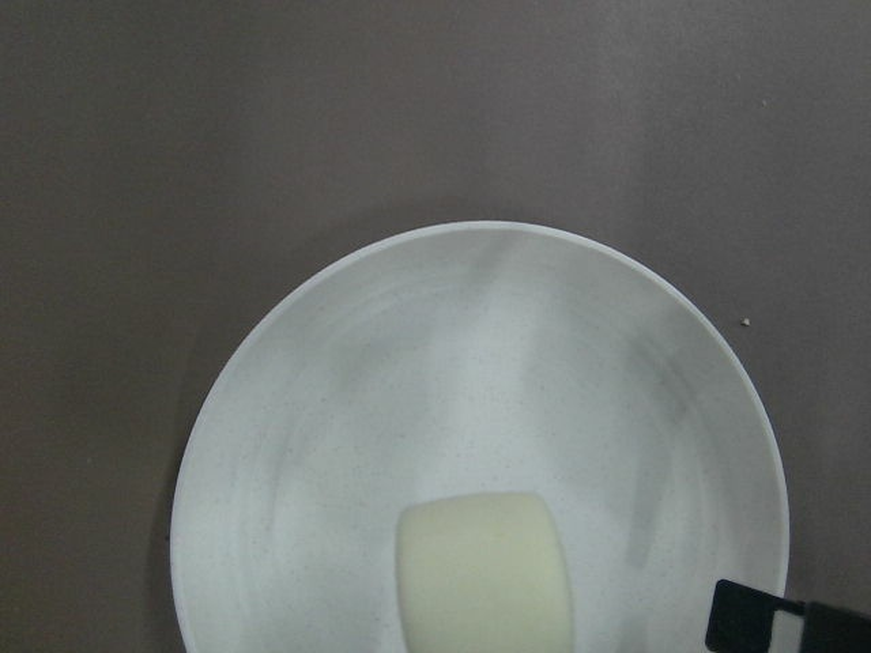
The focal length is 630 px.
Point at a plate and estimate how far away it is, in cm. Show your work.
Location: (464, 357)
Edge pixels: (191, 437), (773, 437)
Span in pixels = 773 - 191 = 582 px
True span ≈ 19.9 cm
Depth = focal length × true span / span in pixels = 630 × 19.9 / 582 = 21.5 cm
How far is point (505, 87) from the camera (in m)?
0.246
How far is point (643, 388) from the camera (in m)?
0.235
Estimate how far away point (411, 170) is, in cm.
24.0
